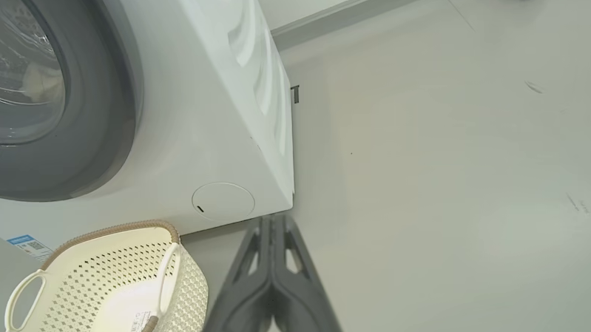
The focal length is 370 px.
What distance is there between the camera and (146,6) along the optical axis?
386 mm

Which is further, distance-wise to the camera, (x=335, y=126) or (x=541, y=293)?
(x=335, y=126)

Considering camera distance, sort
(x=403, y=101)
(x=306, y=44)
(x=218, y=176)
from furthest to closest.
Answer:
(x=306, y=44), (x=403, y=101), (x=218, y=176)

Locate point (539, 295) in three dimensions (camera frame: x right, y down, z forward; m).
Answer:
(0.292, 0.155, 0.446)

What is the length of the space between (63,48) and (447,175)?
0.57 metres

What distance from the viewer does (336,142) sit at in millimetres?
763

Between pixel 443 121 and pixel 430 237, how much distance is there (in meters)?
0.26

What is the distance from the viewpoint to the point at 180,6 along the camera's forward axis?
391 mm

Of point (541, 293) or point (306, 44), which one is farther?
point (306, 44)

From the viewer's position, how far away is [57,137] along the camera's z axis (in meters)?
0.48

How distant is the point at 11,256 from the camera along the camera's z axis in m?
0.90

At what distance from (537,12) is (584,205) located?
538 mm

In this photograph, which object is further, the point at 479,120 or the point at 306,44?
the point at 306,44

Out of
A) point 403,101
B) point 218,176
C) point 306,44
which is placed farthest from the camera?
point 306,44

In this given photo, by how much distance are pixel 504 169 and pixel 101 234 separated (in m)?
0.66

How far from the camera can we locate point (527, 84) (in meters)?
0.70

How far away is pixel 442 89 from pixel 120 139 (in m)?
0.62

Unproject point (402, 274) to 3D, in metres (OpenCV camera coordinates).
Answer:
(0.148, 0.153, 0.520)

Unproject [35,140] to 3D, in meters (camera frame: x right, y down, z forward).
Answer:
(-0.371, -0.036, 0.496)

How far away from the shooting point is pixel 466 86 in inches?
29.52

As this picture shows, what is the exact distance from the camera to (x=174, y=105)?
0.48m

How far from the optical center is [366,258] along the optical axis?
0.56 m

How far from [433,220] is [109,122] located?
0.47 meters
